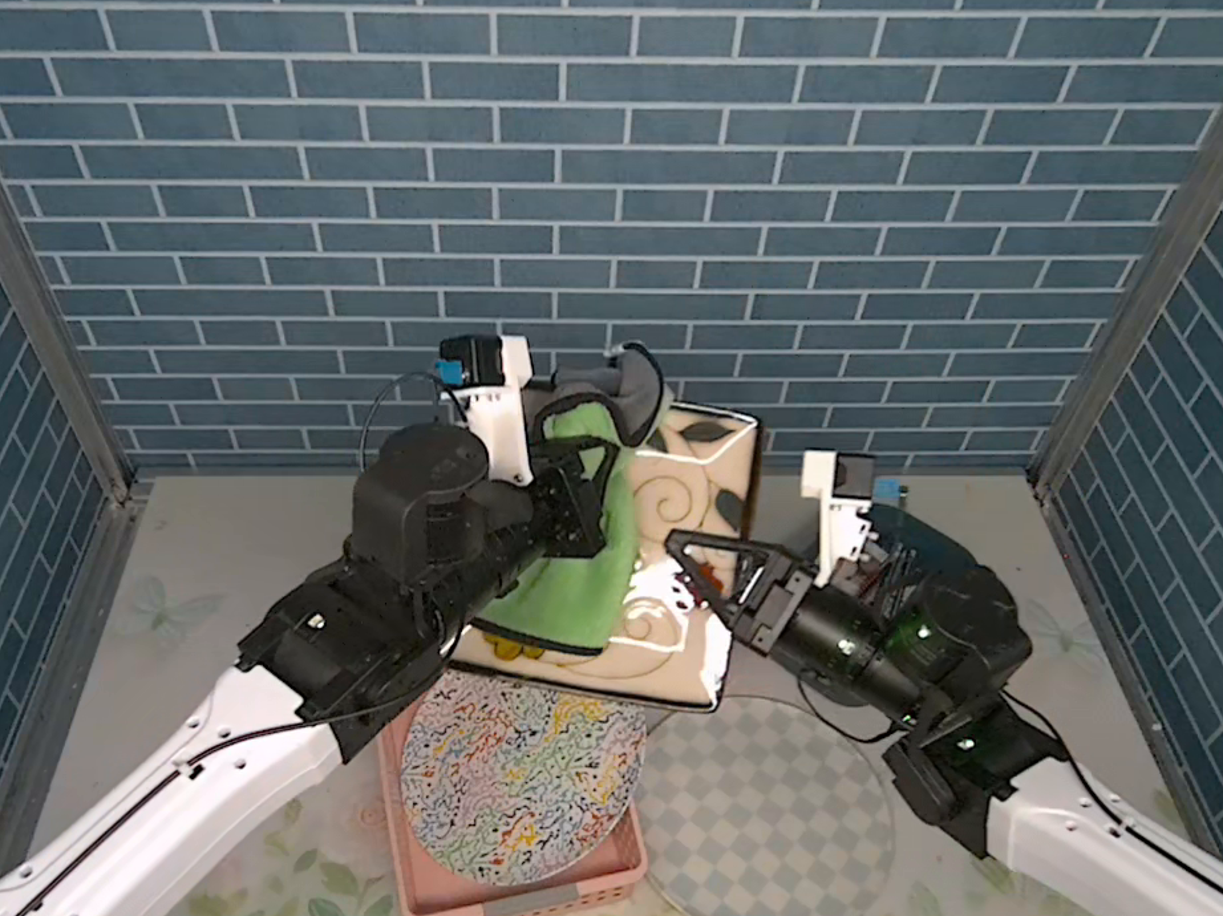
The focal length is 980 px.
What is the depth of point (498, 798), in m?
0.914
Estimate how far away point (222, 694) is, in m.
0.483
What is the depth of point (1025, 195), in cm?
98.2
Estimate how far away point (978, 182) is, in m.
0.969
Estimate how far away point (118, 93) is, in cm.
90.0
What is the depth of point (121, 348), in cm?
112.0
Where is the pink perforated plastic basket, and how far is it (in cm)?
(430, 899), 88.3 cm
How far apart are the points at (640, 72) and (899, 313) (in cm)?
40.4
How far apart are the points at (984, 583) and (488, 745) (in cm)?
51.8
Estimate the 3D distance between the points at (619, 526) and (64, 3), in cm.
67.9
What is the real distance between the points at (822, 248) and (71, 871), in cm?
90.2
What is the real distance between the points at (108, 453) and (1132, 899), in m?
1.146
